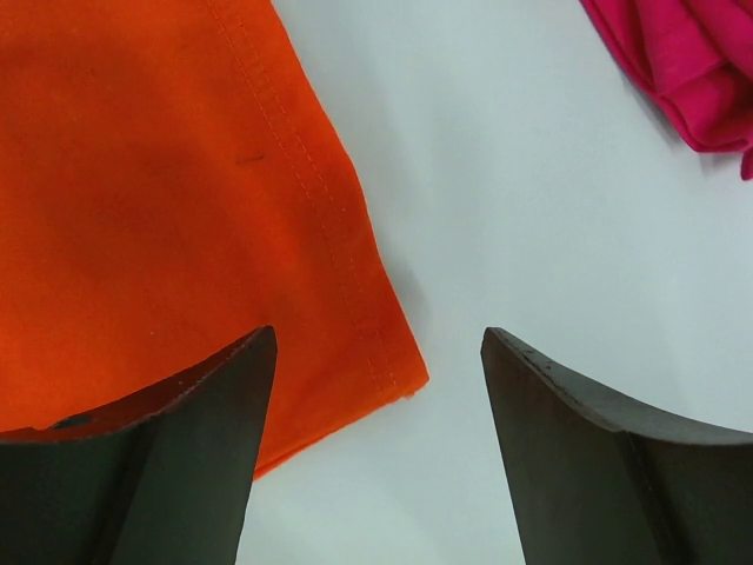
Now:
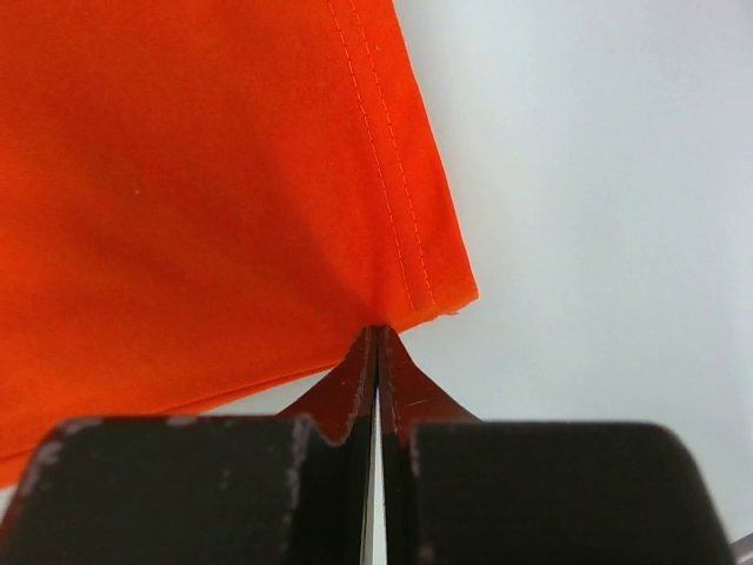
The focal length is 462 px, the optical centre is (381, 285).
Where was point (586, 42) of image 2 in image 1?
[528, 185]
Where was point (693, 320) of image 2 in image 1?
[647, 391]
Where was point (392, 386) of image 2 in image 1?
on the gripper
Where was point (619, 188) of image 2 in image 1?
[569, 294]
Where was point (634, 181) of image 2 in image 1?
[582, 286]
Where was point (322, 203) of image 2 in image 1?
[321, 338]
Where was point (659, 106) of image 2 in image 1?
[595, 226]
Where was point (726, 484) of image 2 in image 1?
hidden
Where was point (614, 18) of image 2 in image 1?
[549, 164]
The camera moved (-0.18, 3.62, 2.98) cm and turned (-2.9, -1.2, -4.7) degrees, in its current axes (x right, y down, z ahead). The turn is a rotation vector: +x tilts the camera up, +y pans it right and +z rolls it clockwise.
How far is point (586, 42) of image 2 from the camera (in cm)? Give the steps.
Same point in image 1: (528, 185)
Lens distortion: small
Corrected for the turn = (528, 185) rotated by (2.9, 1.2, 4.7) degrees = (549, 173)
Shift in y = 173 - 42 = 131 px
Pixels from centre = 173 - 285 = -112 px
Depth = (focal length * move down - pixels from centre * move ahead) / shift = (462 * 3.62 - (-112) * 2.98) / 131 = (1672.44 - (-333.76)) / 131 = 2006.2 / 131 = 15.3 cm
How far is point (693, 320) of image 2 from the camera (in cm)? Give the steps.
Same point in image 1: (647, 391)
Lens distortion: small
Corrected for the turn = (647, 391) rotated by (2.9, 1.2, 4.7) degrees = (648, 390)
Shift in y = 390 - 320 = 70 px
Pixels from centre = 390 - 285 = 105 px
Depth = (focal length * move down - pixels from centre * move ahead) / shift = (462 * 3.62 - 105 * 2.98) / 70 = (1672.44 - 312.9) / 70 = 1359.54 / 70 = 19.4 cm
